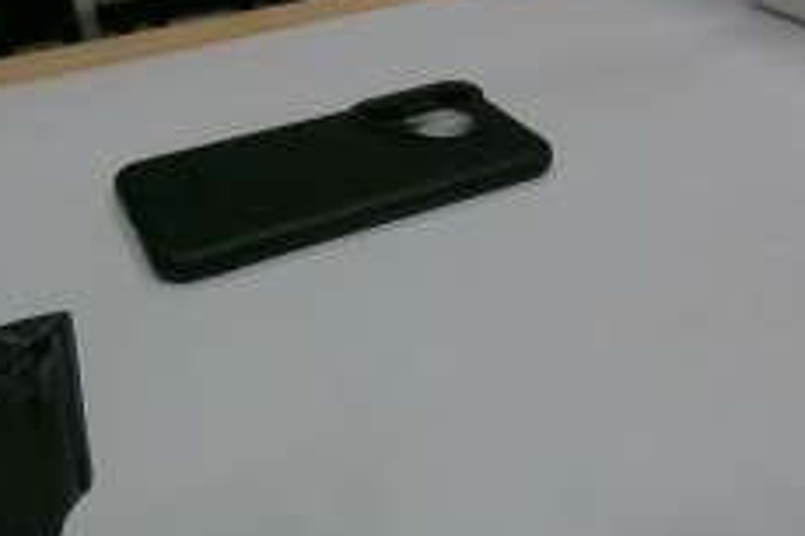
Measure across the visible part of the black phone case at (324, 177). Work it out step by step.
Real size ≈ 16.0 cm
Edges: (138, 228), (520, 125)
Size in pixels = √((520 − 138)² + (228 − 125)²) = 396 px
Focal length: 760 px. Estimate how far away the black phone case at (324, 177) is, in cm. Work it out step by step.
Depth = focal length × real size ÷ size in pixels = 760 × 16.0 ÷ 396 = 30.7 cm
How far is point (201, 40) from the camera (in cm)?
48.0
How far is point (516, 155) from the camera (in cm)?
30.2
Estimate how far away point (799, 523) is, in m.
0.185
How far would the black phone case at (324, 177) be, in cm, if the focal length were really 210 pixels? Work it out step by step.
Depth = focal length × real size ÷ size in pixels = 210 × 16.0 ÷ 396 = 8.5 cm
